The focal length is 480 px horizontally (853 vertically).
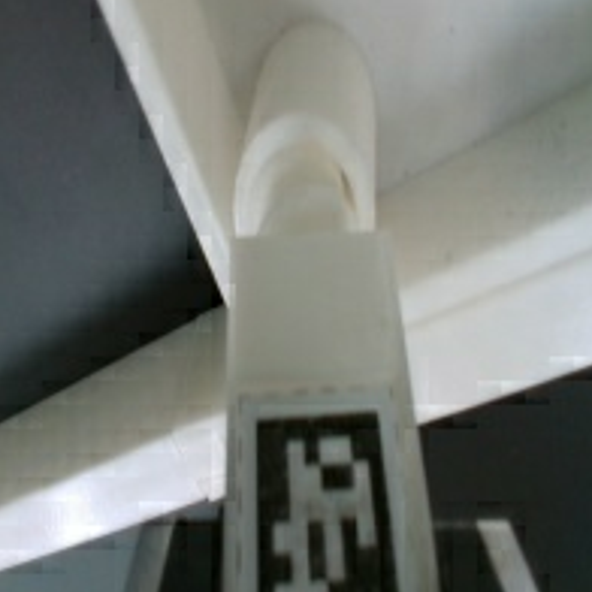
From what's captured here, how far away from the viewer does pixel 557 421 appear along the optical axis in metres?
0.171

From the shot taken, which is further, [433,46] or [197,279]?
[197,279]

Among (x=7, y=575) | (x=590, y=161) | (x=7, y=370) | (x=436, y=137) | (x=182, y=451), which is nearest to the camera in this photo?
(x=590, y=161)

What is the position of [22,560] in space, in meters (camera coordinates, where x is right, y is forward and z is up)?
(-0.112, 0.194, -0.061)

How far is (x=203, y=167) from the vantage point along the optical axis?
0.110 m

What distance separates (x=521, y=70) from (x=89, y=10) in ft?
0.369

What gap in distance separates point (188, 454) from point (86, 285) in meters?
0.055

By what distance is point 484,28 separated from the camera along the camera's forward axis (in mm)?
115

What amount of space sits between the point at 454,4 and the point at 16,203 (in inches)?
5.56

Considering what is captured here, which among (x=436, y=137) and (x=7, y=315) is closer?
(x=436, y=137)

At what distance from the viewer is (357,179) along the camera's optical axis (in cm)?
10.5

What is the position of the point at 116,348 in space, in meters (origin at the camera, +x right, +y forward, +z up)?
(-0.069, 0.183, -0.011)

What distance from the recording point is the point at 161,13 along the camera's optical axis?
10.4cm

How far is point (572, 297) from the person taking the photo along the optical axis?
11.1cm

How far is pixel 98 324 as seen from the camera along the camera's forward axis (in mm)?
179

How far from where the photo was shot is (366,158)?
0.108 m

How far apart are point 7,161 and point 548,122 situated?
0.159 m

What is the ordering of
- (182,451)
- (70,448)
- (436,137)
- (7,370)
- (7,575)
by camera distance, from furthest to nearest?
(7,575), (7,370), (70,448), (182,451), (436,137)

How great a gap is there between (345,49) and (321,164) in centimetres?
2.8

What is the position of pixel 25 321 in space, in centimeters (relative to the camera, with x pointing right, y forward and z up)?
(-10.4, 18.3, -0.6)

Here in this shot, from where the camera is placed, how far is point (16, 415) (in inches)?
8.19

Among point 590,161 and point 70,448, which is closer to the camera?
point 590,161

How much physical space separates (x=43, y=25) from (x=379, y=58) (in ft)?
0.303
